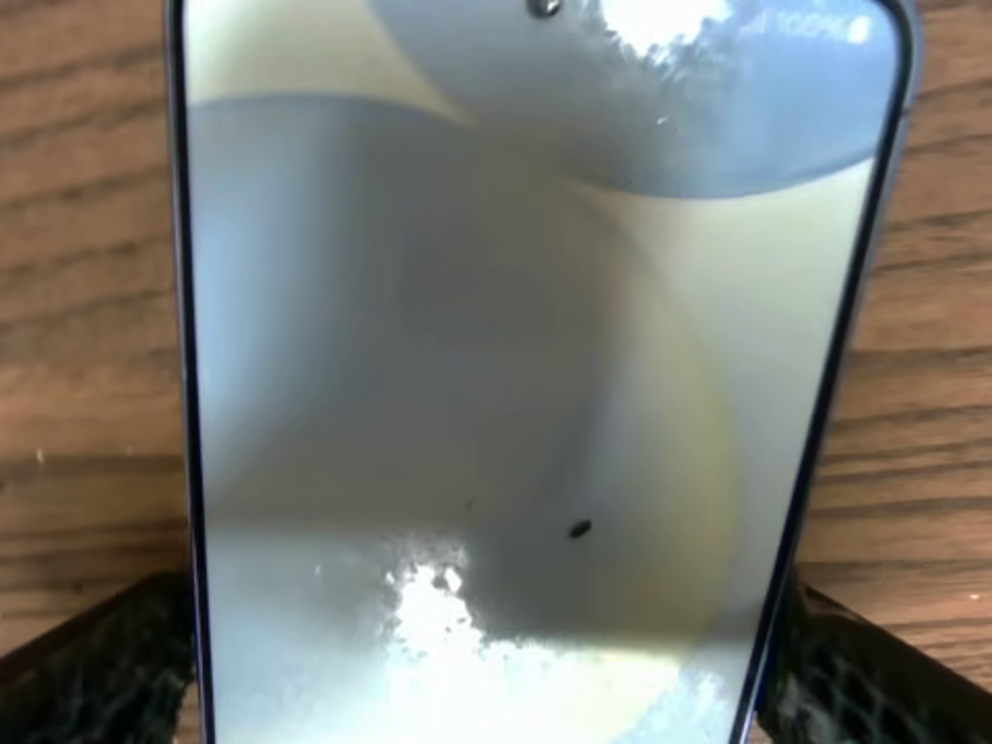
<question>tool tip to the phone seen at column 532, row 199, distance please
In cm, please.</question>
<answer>5.8 centimetres</answer>
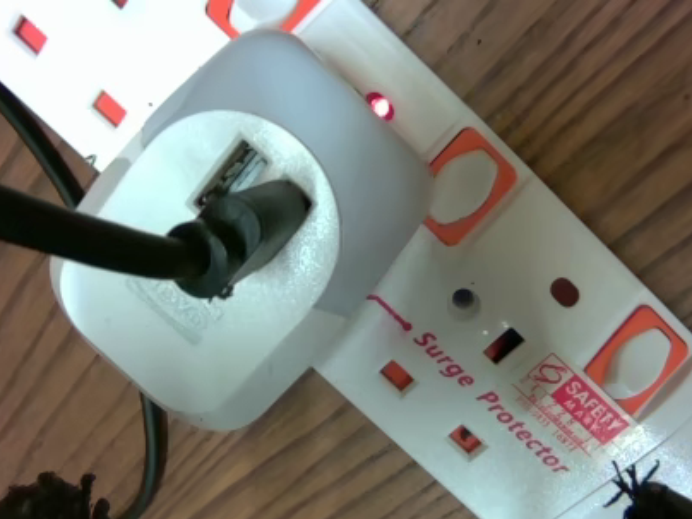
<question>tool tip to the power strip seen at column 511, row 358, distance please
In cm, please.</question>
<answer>4.9 centimetres</answer>
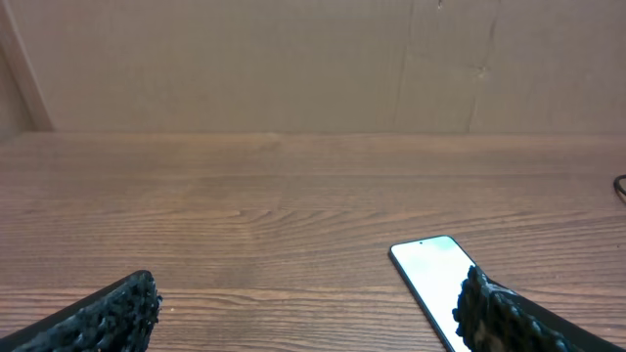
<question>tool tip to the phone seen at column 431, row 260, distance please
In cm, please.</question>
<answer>25.8 centimetres</answer>
